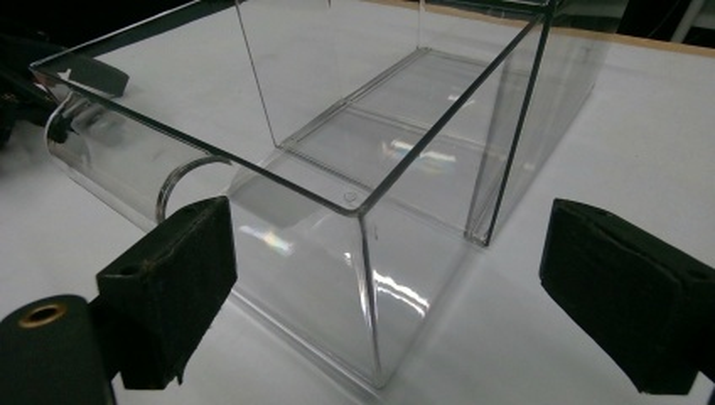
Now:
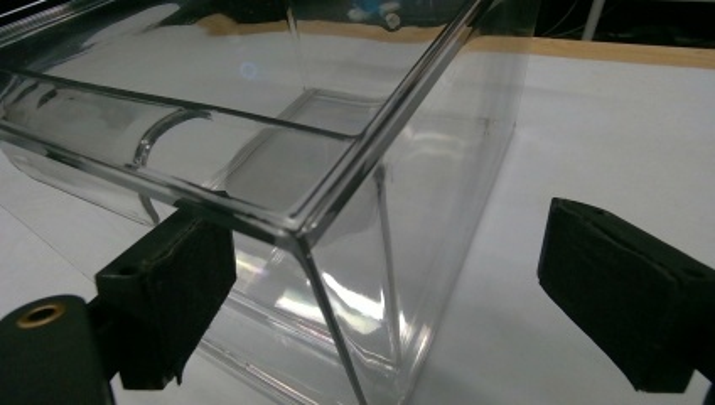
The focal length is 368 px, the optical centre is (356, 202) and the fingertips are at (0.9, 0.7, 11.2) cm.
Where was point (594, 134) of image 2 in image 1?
[659, 100]
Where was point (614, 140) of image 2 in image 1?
[676, 106]
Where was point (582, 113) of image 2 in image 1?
[652, 87]
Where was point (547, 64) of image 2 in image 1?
[626, 51]
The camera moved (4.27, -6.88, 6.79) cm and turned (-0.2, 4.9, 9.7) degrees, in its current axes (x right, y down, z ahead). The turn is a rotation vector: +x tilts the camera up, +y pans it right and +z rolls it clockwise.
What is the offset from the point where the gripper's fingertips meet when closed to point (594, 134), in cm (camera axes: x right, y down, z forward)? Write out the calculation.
Same point in image 1: (659, 100)
Lens distortion: small
Without the rotation = (659, 100) rotated by (0.2, -4.9, -9.7) degrees = (590, 61)
Disparity in y = 61 - 134 = -73 px
Pixels from centre = 61 - 202 = -141 px
Depth = (focal length · move down - pixels from centre · move ahead) / disparity = (368 · (-6.88) - (-141) · 6.79) / (-73) = (-2531.84 - (-957.39)) / (-73) = -1574.45 / (-73) = 21.6 cm
Right of the camera = (x - centre x) · depth / focal length = (594 - 356) · 21.6 / 368 = 14.0 cm
Down from the camera = (y - centre y) · depth / focal length = (134 - 202) · 21.6 / 368 = -4.0 cm
From the fingertips = (right, down, depth) - fingertips = (14.0, -4.0, 21.6) - (0.9, 0.7, 11.2) = (13.1, -4.7, 10.4) cm
Between the fingers? no
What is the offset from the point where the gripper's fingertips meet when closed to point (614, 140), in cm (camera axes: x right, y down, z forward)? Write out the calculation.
Same point in image 1: (676, 106)
Lens distortion: small
Without the rotation = (676, 106) rotated by (0.2, -4.9, -9.7) degrees = (606, 64)
Disparity in y = 64 - 140 = -76 px
Pixels from centre = 64 - 202 = -138 px
Depth = (focal length · move down - pixels from centre · move ahead) / disparity = (368 · (-6.88) - (-138) · 6.79) / (-76) = (-2531.84 - (-937.02)) / (-76) = -1594.82 / (-76) = 21.0 cm
Right of the camera = (x - centre x) · depth / focal length = (614 - 356) · 21.0 / 368 = 14.7 cm
Down from the camera = (y - centre y) · depth / focal length = (140 - 202) · 21.0 / 368 = -3.5 cm
From the fingertips = (right, down, depth) - fingertips = (14.7, -3.5, 21.0) - (0.9, 0.7, 11.2) = (13.8, -4.2, 9.8) cm
Between the fingers? no
